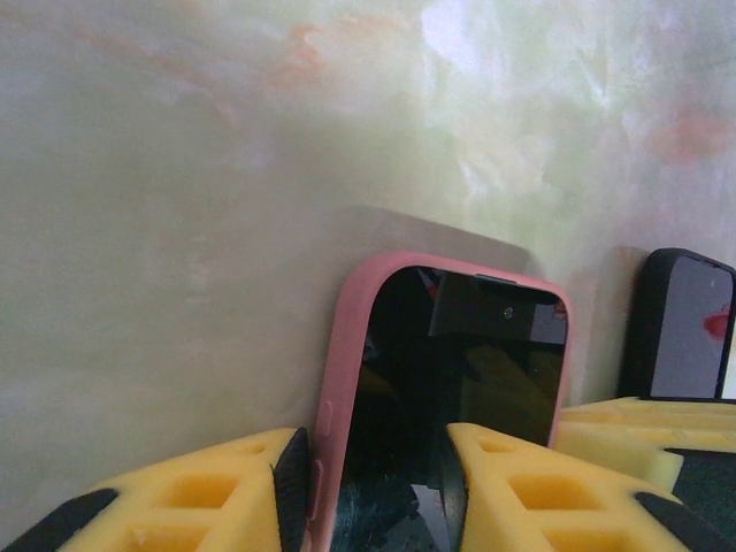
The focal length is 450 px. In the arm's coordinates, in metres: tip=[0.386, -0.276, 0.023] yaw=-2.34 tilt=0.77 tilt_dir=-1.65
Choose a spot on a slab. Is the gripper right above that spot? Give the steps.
Slab: at (680, 328)
Where the gripper would land: (373, 416)
Offset right in the image: about 0.140 m
Offset up in the image: about 0.008 m
Image right, in the arm's axes = (cos(yaw), sin(yaw)) = (cos(-2.34), sin(-2.34)) = (-0.696, -0.718)
Image up, in the arm's axes = (-sin(yaw), cos(yaw)) = (0.718, -0.696)
Move = offset right * image right + offset up * image up = 0.140 * (-0.696, -0.718) + 0.008 * (0.718, -0.696) = (-0.092, -0.106) m
Goal = tip + move = (0.386, -0.276) + (-0.092, -0.106) = (0.294, -0.382) m
Length of the move = sqrt((-0.092)^2 + (-0.106)^2) = 0.140 m
Lined up (within 0.02 m)? 0.140 >= 0.02, so no
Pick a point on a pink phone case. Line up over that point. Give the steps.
Pink phone case: at (346, 345)
Where the gripper would land: (373, 416)
Offset right in the image: about -0.007 m
Offset up in the image: about 0.016 m
Image right, in the arm's axes = (cos(yaw), sin(yaw)) = (cos(-2.34), sin(-2.34)) = (-0.696, -0.718)
Image up, in the arm's axes = (-sin(yaw), cos(yaw)) = (0.718, -0.696)
Move = offset right * image right + offset up * image up = -0.007 * (-0.696, -0.718) + 0.016 * (0.718, -0.696) = (0.016, -0.006) m
Goal = tip + move = (0.386, -0.276) + (0.016, -0.006) = (0.402, -0.282) m
Length of the move = sqrt(0.016^2 + (-0.006)^2) = 0.017 m
Lined up already (within 0.02 m)? 0.017 < 0.02, so yes
